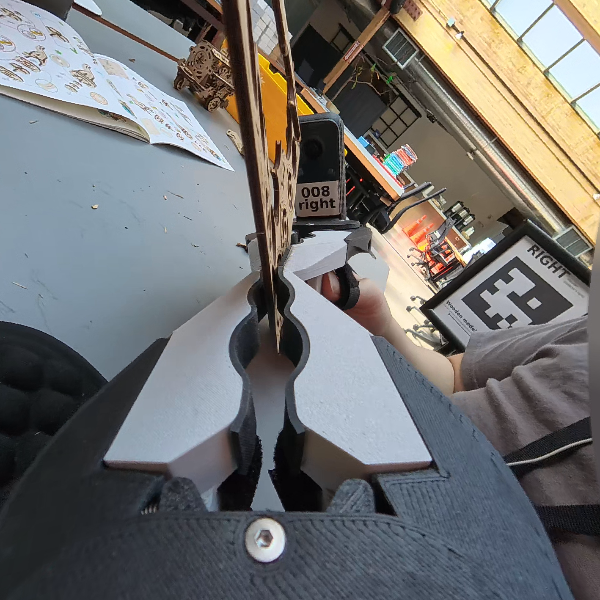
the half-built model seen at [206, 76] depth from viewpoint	20 inches
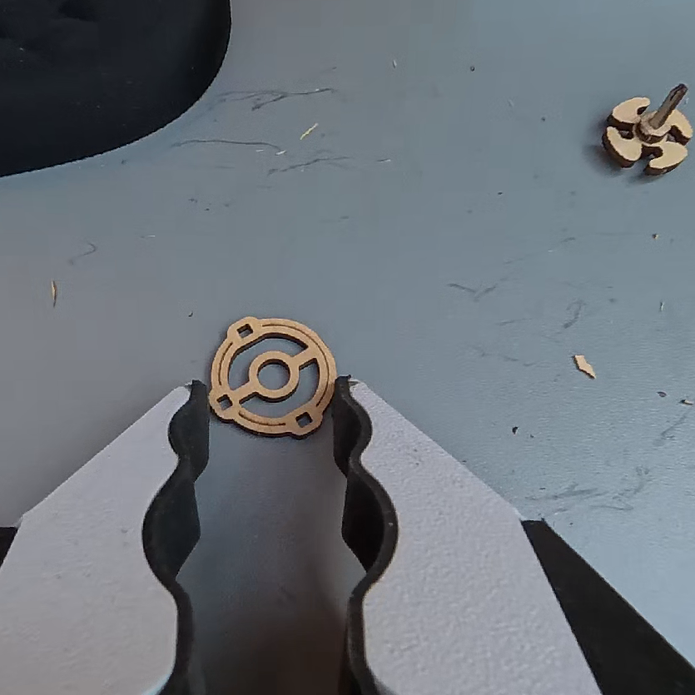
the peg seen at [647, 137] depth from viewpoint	7 inches
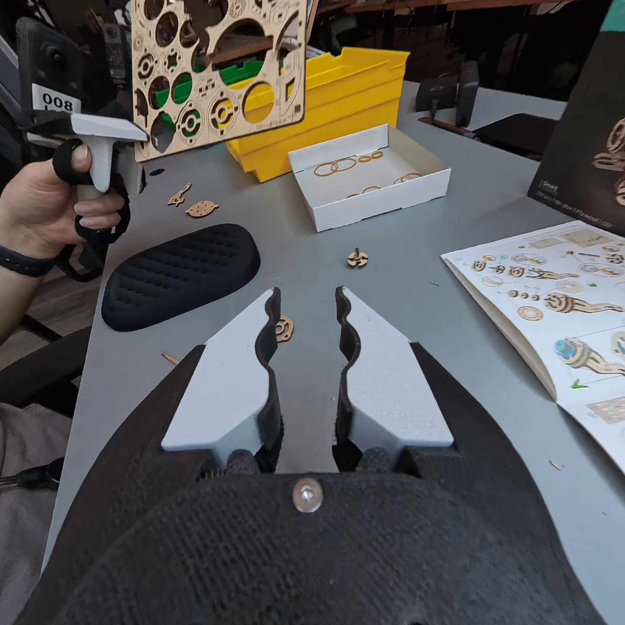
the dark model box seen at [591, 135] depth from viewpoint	9 inches
